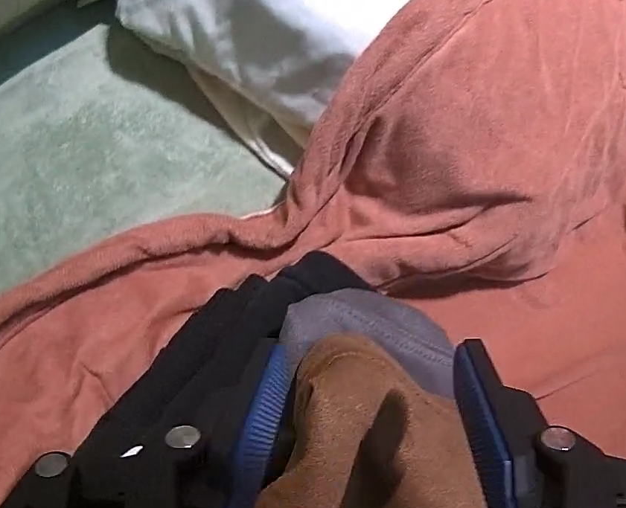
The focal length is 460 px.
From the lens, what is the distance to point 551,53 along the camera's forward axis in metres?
0.238

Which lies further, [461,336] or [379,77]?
[461,336]

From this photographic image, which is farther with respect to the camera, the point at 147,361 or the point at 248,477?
the point at 147,361

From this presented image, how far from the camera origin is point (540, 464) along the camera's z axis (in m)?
0.068

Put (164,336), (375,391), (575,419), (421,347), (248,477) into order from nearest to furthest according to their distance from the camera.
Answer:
(248,477) → (375,391) → (421,347) → (164,336) → (575,419)

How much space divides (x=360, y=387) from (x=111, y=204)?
199mm

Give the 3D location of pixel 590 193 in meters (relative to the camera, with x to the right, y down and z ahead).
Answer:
(0.219, -0.046, 0.313)

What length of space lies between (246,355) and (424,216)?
0.132 metres

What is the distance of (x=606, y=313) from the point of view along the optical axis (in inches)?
13.04

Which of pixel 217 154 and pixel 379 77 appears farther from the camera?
pixel 217 154

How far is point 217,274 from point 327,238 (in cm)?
6.6

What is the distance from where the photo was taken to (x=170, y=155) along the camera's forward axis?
29.0cm

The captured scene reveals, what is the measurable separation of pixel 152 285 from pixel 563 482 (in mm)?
217

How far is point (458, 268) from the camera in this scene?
0.856 feet

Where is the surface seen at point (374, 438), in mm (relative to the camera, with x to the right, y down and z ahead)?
(18, 56, 130)

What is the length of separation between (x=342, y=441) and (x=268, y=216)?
0.151 meters

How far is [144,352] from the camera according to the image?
222mm

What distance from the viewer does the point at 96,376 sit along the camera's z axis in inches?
8.42

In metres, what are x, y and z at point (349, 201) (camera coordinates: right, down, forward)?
(0.022, -0.031, 0.271)

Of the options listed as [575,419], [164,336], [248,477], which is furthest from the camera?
[575,419]

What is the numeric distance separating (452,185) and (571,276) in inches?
6.71

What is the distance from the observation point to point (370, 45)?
21.9 cm

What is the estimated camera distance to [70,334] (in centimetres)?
21.5
